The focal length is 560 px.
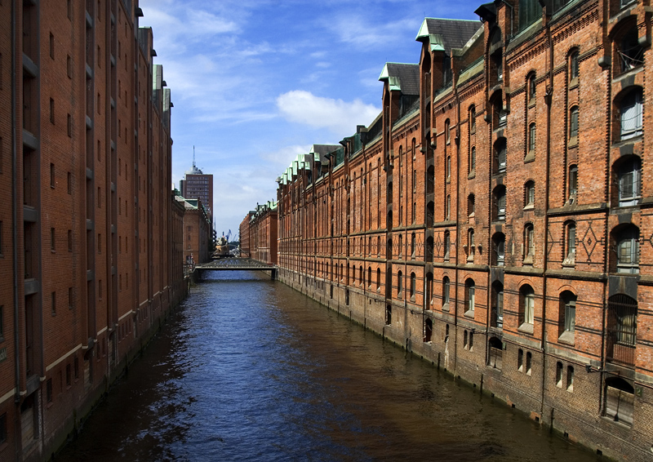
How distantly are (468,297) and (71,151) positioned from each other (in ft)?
61.3

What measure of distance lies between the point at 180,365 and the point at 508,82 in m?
23.2

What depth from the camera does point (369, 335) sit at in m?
41.4

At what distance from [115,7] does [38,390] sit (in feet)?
67.9

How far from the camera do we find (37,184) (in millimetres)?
16234

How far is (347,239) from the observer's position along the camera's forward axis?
54.8m

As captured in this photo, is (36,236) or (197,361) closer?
(36,236)

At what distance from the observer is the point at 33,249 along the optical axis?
16234 millimetres

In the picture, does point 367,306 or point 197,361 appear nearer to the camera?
point 197,361

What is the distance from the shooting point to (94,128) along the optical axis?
76.5ft

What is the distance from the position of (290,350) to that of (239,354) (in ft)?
10.9

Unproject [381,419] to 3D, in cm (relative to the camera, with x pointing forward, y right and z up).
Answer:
(2220, 218, -745)

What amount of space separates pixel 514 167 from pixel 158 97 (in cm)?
3587

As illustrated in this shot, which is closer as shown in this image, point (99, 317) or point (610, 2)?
point (610, 2)

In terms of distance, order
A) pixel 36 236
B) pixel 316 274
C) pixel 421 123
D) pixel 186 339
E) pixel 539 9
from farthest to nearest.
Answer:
pixel 316 274
pixel 186 339
pixel 421 123
pixel 539 9
pixel 36 236

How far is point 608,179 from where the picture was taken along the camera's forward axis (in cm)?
1720

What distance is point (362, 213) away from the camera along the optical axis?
49000 millimetres

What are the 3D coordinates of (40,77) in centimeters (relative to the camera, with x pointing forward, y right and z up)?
(1631, -833, 445)

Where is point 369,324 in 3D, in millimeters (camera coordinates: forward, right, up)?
(43844, 3352, -7310)

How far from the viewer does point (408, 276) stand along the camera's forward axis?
35.8 meters

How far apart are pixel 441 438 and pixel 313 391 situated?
822cm

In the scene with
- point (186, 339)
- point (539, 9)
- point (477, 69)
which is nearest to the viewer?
point (539, 9)

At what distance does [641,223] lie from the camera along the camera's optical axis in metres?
15.5
